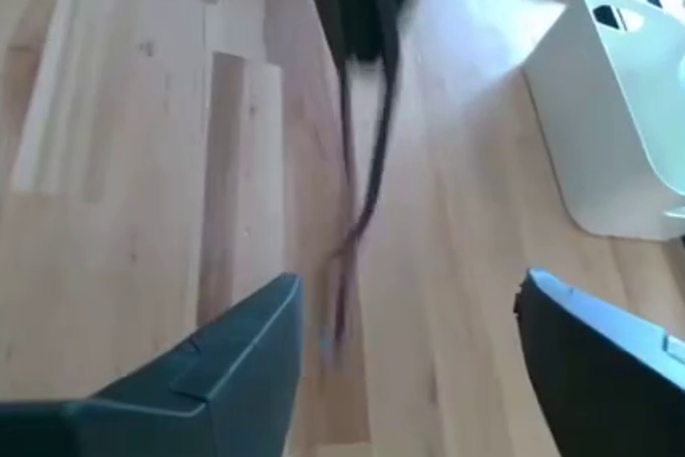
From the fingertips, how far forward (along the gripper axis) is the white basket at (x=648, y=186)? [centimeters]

23.5

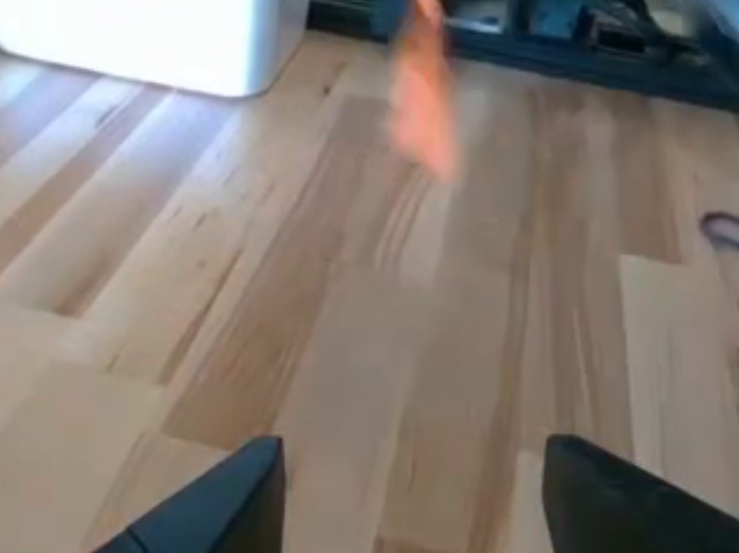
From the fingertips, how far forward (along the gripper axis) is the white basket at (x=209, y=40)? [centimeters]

35.4

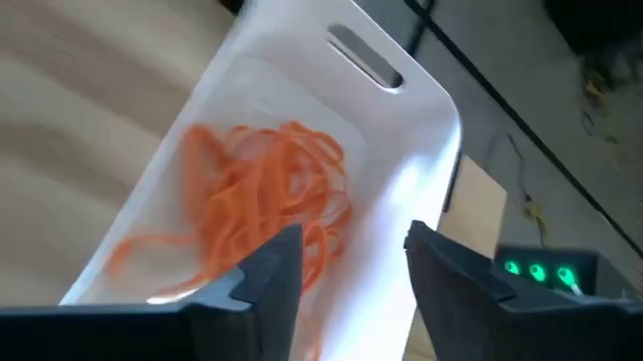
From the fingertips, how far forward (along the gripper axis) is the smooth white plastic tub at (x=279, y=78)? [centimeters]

13.7

